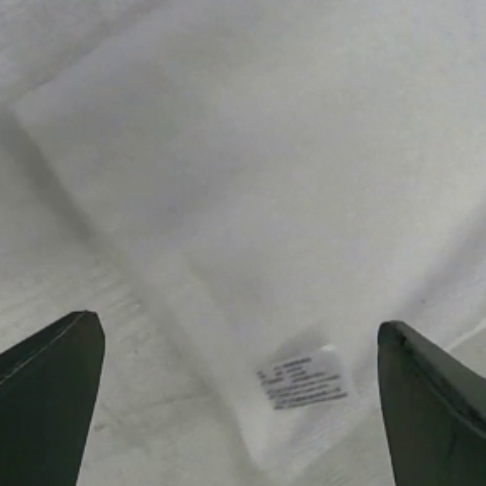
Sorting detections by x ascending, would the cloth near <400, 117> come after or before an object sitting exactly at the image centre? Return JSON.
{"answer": "after"}

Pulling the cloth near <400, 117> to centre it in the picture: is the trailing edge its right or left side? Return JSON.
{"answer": "right"}

